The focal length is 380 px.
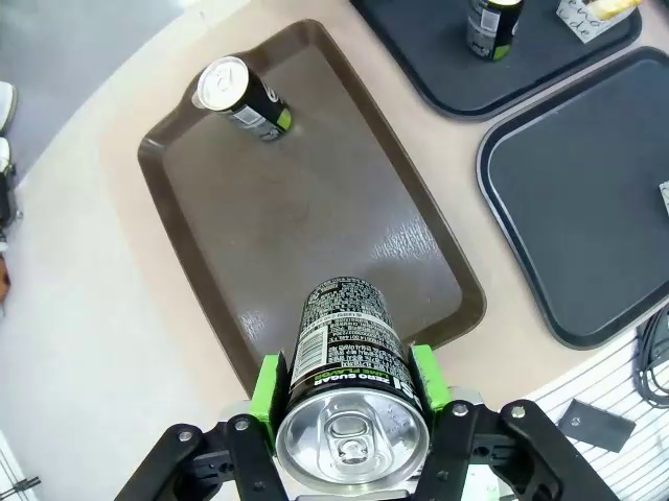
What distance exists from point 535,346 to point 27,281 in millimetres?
842

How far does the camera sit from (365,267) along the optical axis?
1.315ft

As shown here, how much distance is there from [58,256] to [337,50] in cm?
55.2

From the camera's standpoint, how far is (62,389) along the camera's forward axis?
566 millimetres

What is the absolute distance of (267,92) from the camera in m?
0.339

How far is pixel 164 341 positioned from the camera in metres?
0.476

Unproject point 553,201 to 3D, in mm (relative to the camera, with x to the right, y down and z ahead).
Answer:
(230, -57, 351)

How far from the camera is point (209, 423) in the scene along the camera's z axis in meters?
0.472

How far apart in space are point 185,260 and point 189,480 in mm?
381

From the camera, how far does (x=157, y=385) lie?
48.9 cm

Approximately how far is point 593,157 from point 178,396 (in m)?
0.605

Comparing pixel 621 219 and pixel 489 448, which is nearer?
pixel 489 448

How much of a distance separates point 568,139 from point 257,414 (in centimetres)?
40.2

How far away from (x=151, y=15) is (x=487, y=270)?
0.593m

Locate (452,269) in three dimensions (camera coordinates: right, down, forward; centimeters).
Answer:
(12.2, 1.4, 37.9)

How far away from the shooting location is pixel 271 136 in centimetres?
40.1

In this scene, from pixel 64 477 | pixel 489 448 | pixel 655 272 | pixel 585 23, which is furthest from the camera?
pixel 64 477

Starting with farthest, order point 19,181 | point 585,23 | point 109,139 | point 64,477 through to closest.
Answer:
point 64,477
point 19,181
point 109,139
point 585,23

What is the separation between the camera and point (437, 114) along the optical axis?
0.376m

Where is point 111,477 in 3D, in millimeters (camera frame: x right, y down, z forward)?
(-442, 440, 567)

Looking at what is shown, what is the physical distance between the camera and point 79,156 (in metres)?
0.503

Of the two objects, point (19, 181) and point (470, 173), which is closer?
point (470, 173)

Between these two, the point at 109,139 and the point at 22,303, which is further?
the point at 22,303
